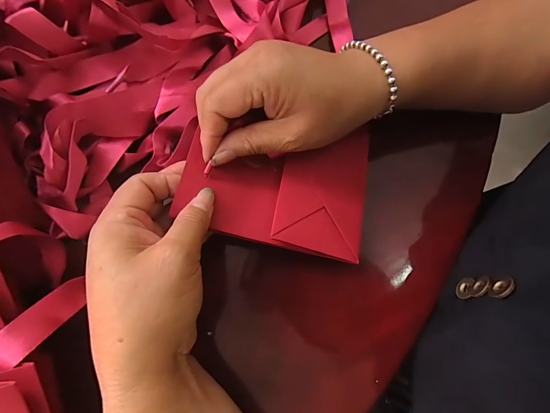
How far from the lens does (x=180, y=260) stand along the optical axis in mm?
170

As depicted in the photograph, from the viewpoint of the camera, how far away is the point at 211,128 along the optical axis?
20.4 cm

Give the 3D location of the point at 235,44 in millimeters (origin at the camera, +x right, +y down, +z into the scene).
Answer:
(-34, -140, 275)

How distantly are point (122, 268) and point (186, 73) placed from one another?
185mm

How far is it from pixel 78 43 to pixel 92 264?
0.186 meters

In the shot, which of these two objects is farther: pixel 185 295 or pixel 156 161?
pixel 156 161

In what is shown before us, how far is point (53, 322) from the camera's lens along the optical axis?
193 mm

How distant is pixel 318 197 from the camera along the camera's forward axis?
238mm

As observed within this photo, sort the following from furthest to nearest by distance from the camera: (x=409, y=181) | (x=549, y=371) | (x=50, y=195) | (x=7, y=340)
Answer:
1. (x=409, y=181)
2. (x=50, y=195)
3. (x=7, y=340)
4. (x=549, y=371)

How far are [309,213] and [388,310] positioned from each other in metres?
0.102

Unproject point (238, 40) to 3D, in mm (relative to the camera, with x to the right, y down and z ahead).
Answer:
(-31, -142, 274)

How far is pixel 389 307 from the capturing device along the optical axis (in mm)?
253

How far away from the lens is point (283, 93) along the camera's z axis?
0.609 feet

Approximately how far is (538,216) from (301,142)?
0.144 metres

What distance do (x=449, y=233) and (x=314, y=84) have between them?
0.178 m

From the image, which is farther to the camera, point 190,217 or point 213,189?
point 213,189

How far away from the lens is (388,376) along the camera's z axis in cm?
23.2

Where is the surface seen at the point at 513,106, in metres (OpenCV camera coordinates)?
(0.204, -0.085, 0.274)

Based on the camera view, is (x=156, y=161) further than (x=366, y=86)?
Yes

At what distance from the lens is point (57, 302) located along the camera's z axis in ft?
0.652

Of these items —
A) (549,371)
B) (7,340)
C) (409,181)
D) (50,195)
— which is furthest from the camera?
(409,181)

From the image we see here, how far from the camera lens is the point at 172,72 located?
0.271 metres

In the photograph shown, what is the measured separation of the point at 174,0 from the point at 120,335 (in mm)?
268
